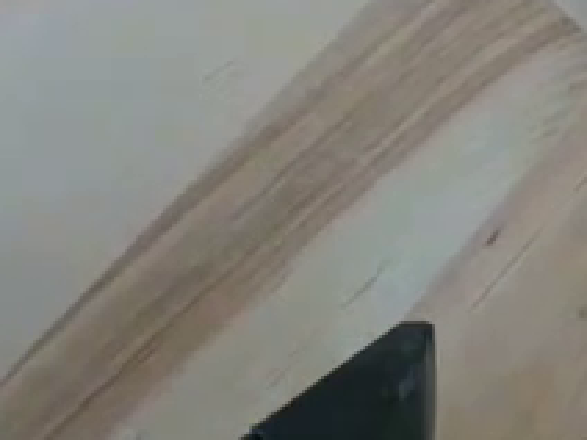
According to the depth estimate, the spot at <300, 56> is 16.8 centimeters from the camera.
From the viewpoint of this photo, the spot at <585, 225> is 16.4 centimeters away.
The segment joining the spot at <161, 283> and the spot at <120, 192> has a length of 1.7 centimeters.
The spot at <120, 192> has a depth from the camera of 16.4 centimeters.
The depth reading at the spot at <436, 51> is 16.9 centimeters.
